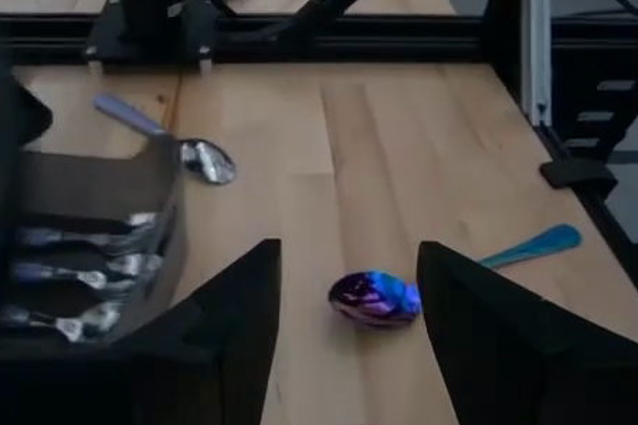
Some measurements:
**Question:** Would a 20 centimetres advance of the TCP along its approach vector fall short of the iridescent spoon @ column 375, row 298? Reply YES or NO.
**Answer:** NO

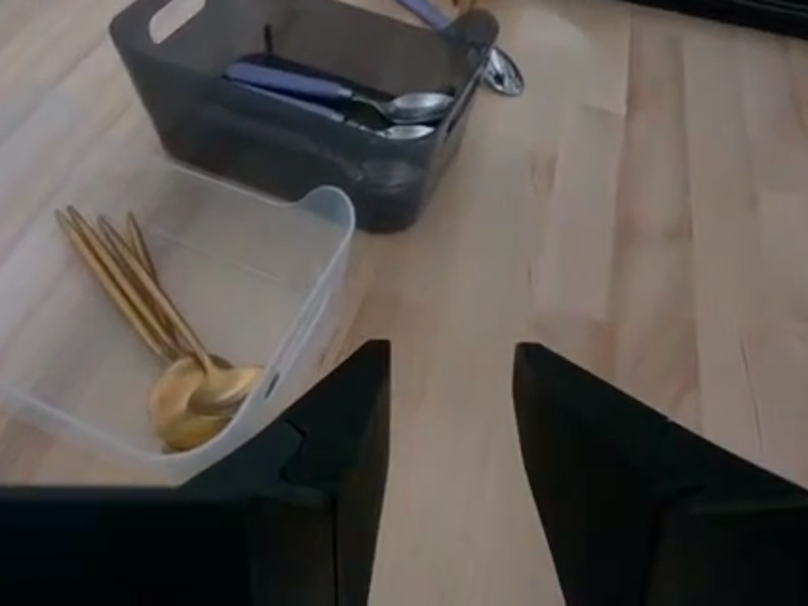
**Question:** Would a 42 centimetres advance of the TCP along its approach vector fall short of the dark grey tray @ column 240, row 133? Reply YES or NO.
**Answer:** NO

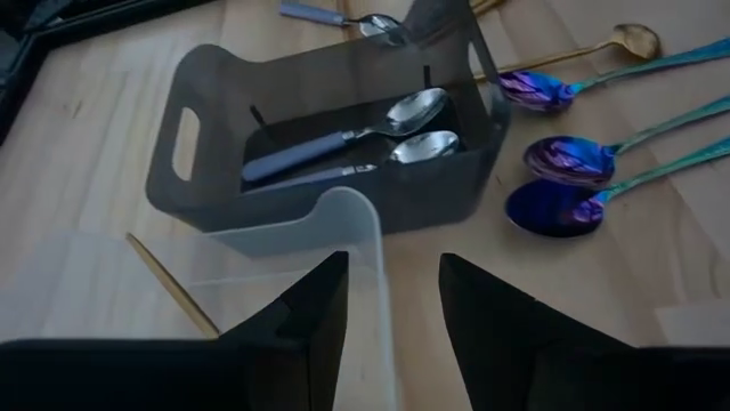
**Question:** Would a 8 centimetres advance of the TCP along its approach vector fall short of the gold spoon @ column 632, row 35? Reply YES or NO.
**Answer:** YES

